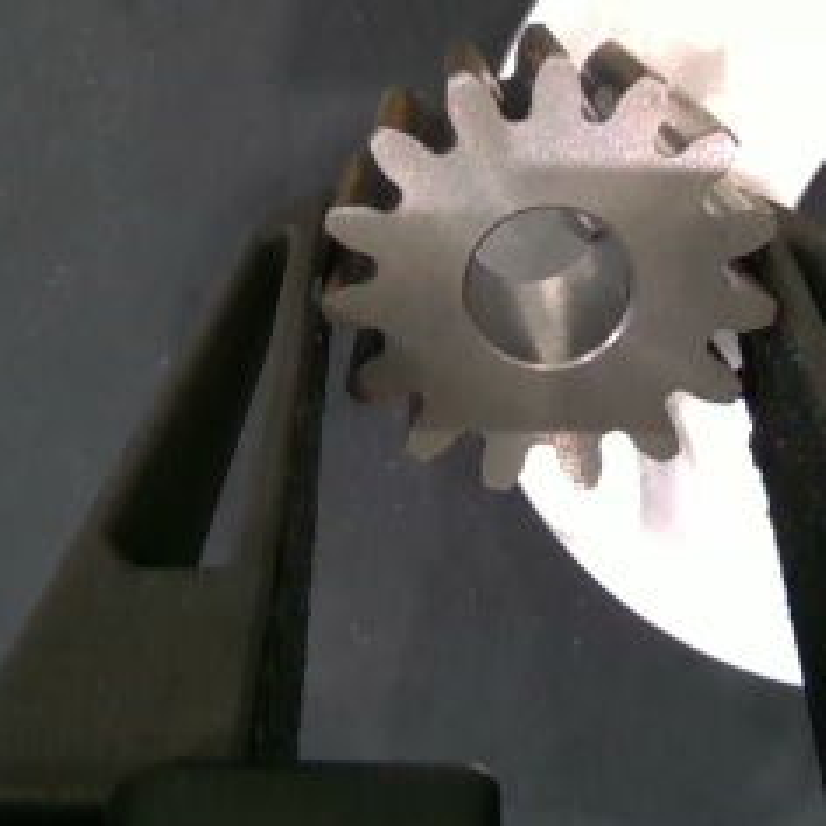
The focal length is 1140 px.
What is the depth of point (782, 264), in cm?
10.8
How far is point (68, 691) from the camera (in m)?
0.069
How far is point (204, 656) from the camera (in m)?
0.071
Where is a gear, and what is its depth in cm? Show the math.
Location: (523, 348)
Edges: (352, 169), (715, 350)
Apparent size = √((715 − 352)² + (350 − 169)²) = 406 px
Real size ≈ 3.9 cm
Distance = focal length × real size / apparent size = 1140 × 3.9 / 406 = 11.0 cm
